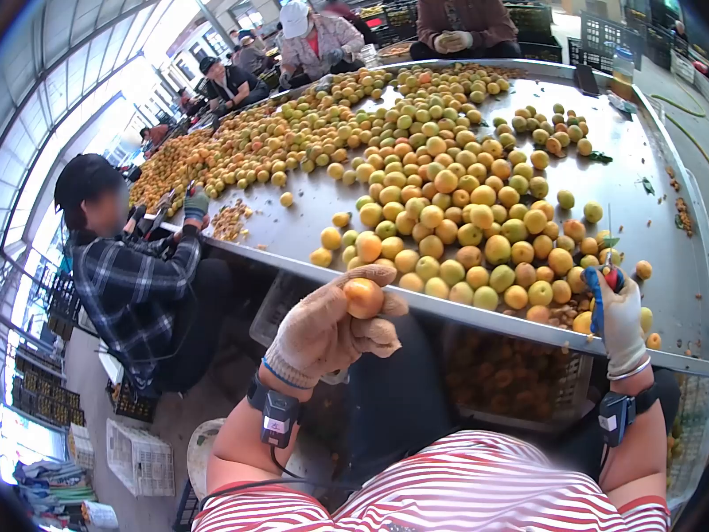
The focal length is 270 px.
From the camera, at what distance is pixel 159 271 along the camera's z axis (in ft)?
1.816

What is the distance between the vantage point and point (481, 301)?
391 millimetres

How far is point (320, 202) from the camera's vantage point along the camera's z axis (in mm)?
725

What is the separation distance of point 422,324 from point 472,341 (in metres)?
0.284

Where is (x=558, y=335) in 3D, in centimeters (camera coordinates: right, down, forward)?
(29.4, 10.0, 30.0)

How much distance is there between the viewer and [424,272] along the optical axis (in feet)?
1.529

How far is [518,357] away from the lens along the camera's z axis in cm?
54.2

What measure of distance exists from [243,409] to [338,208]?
21.03 inches

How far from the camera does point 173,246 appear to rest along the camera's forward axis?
77.4cm

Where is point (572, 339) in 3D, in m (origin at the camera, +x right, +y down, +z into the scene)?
(0.313, 0.106, 0.286)

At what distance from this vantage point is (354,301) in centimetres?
23.7

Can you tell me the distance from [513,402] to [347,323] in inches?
18.64

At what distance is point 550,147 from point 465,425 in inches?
24.80

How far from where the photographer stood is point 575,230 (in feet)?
1.184

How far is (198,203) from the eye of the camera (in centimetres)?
71.1

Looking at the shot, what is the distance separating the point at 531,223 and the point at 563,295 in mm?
140

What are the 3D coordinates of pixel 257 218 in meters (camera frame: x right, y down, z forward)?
(-0.311, -0.153, 0.824)
